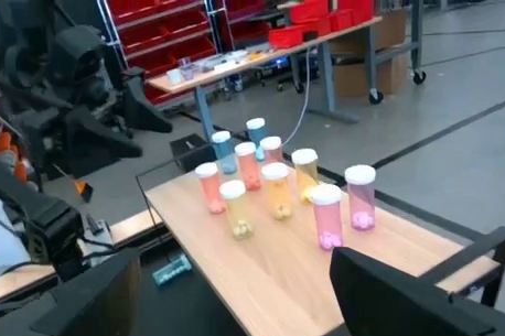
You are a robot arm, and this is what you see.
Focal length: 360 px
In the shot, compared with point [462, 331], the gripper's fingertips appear higher.
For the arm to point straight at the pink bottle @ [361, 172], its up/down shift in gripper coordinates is 37 millimeters down.
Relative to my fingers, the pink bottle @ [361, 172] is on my right.
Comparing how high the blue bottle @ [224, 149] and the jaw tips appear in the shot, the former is higher.
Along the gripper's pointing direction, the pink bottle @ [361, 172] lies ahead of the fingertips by 224 millimeters.
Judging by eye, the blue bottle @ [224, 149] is 522 millimeters from the camera.
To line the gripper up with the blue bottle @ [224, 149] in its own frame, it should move 24 millimeters right and 58 millimeters down.
